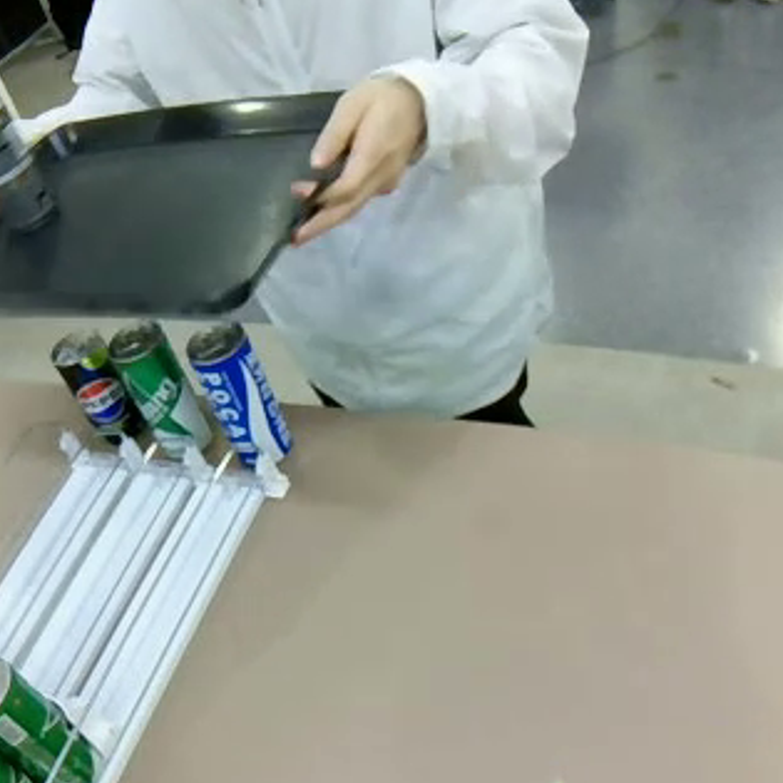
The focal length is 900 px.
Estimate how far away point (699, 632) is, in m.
0.583
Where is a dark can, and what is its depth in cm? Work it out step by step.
Pixel: (80, 359)
Edge pixels: (70, 334), (119, 437)
Apparent size = sqrt((119 - 70)**2 + (437 - 334)**2) = 114 px
True size ~ 10.8 cm
Depth = focal length * true size / apparent size = 900 * 10.8 / 114 = 85.3 cm
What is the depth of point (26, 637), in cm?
74.4
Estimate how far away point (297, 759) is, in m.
0.613
